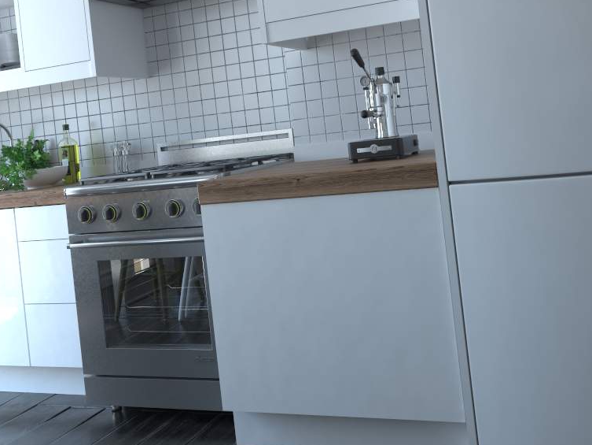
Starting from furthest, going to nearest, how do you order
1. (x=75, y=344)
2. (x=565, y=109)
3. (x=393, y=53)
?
(x=75, y=344) > (x=393, y=53) > (x=565, y=109)

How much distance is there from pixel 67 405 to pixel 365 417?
54.6 inches

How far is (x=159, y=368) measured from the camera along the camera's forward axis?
265cm

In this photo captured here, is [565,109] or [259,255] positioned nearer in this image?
[565,109]

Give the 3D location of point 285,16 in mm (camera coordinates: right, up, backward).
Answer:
(-38, 723, -2371)

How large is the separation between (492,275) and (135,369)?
143 centimetres

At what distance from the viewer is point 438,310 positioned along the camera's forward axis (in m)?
2.01

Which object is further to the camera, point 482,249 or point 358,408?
point 358,408

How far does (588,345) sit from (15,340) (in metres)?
2.35

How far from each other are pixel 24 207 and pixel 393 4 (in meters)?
1.79

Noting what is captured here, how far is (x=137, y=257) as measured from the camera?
2616 mm

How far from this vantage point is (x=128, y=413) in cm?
283

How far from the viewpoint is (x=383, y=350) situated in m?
2.10

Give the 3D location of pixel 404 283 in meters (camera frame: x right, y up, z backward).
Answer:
(0.31, -0.17, -2.04)

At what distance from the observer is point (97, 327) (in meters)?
2.74

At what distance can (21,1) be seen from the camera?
9.83 ft

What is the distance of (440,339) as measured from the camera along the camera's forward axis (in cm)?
202

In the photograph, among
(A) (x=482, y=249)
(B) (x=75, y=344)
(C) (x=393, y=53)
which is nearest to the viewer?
(A) (x=482, y=249)

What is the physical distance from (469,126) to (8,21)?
8.81ft

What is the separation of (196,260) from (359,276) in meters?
0.69

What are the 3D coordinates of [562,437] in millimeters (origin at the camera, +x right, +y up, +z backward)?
(703, -558, -1906)

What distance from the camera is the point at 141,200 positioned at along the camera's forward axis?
2.57 meters

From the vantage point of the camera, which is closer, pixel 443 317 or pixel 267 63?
pixel 443 317
